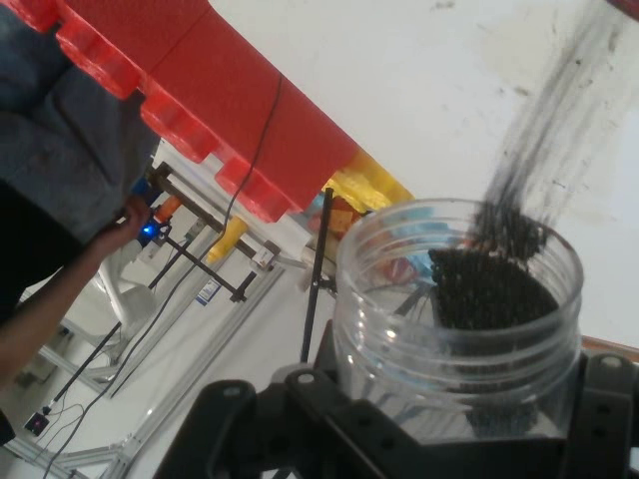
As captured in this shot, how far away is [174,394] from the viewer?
2.815m

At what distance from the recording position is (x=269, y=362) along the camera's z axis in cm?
231.4

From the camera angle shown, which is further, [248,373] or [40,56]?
[248,373]

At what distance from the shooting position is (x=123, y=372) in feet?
12.473

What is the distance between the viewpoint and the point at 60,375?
4.464m

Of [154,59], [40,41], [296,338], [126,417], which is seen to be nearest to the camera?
[154,59]

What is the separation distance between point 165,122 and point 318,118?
221 millimetres

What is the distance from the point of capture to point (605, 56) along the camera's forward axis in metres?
0.329

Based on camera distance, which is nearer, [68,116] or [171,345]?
[68,116]

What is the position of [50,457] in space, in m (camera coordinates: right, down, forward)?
(-1.158, 0.935, 2.596)

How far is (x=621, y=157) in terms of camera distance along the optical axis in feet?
1.288

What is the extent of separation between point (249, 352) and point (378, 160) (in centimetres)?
196.2

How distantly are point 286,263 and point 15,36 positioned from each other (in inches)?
65.30

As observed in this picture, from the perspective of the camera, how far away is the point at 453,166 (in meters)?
0.567

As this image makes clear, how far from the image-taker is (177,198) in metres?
2.172

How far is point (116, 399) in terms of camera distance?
12.169 feet

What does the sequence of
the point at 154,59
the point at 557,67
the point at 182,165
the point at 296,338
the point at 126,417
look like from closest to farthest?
the point at 557,67 < the point at 154,59 < the point at 182,165 < the point at 296,338 < the point at 126,417

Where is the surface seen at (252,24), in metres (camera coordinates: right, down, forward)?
(-0.070, -0.211, 0.600)

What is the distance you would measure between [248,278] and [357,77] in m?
1.724

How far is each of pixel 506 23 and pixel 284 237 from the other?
4.372ft

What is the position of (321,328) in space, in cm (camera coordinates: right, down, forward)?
(-0.2, 29.5, 195.9)

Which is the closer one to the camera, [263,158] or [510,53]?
[510,53]

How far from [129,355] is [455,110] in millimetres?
3639
